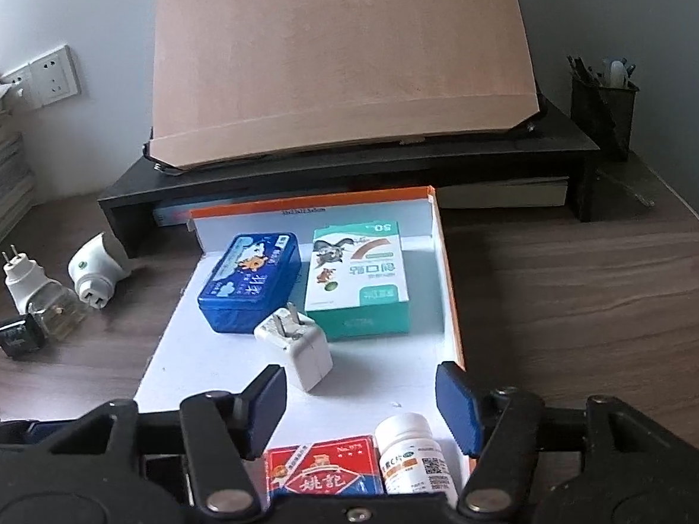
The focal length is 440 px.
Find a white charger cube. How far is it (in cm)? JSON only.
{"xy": [295, 339], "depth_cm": 25.6}
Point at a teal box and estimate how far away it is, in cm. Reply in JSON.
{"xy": [357, 294], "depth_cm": 29.8}
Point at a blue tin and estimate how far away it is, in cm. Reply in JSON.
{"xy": [255, 275], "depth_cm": 32.7}
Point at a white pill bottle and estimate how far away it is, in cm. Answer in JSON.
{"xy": [414, 465], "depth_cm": 19.4}
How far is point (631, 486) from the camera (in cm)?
5.3
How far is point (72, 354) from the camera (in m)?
0.331
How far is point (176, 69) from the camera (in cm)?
40.9
